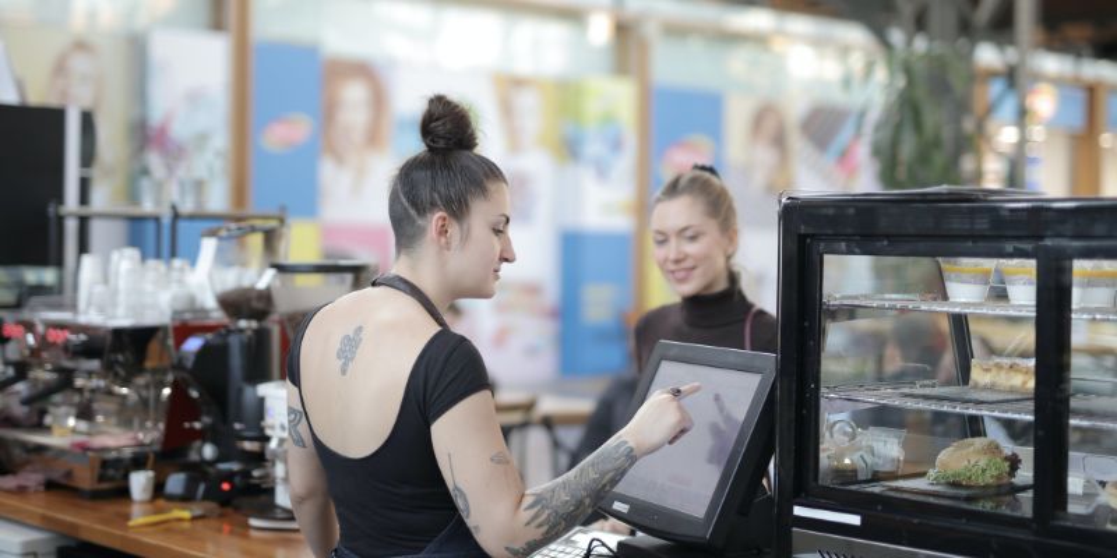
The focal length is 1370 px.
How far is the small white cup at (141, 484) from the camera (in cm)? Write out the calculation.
Edges: (141, 469), (141, 503)
Real size: about 8.9 cm
Apparent size = 503 - 469 = 34 px
Distance from the camera = focal length * real size / apparent size = 1370 * 8.9 / 34 = 358.6 cm
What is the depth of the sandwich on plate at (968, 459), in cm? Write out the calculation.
Edges: (934, 462), (1021, 462)
Real size: about 14.8 cm
Apparent size = 1021 - 934 = 87 px
Distance from the camera = focal length * real size / apparent size = 1370 * 14.8 / 87 = 233.1 cm
